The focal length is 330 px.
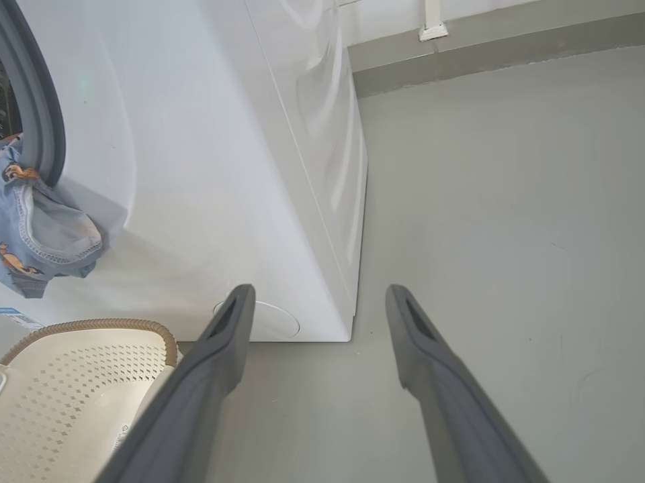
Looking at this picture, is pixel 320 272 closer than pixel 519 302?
Yes

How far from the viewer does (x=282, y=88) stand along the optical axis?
0.243m

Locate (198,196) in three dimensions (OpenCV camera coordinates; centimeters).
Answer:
(-9.3, -3.4, 24.5)

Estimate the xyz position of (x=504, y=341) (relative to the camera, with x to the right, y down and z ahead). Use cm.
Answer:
(20.6, 11.2, 37.7)

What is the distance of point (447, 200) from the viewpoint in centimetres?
54.2

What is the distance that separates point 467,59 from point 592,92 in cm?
26.3

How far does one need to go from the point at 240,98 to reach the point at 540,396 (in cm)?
38.5

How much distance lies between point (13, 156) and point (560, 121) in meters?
0.774

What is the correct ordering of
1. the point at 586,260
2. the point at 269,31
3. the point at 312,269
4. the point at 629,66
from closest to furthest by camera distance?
the point at 269,31
the point at 312,269
the point at 586,260
the point at 629,66

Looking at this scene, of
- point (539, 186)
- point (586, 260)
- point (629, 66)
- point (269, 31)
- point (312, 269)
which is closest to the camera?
point (269, 31)

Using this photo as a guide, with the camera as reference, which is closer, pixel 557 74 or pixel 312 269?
pixel 312 269

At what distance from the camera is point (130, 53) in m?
0.170

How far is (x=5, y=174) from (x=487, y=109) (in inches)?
29.90

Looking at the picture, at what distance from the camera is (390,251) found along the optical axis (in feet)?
1.661

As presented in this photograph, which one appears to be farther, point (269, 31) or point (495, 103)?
point (495, 103)

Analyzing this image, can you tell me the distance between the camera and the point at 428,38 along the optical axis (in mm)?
807

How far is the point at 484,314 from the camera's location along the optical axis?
1.322 ft

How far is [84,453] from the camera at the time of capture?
0.428 m

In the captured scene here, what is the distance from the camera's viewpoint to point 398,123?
733 mm

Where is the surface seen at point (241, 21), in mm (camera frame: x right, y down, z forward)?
(-47, -129, 188)

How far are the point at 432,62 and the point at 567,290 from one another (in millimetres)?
610

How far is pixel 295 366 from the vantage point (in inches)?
16.82

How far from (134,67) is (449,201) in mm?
478
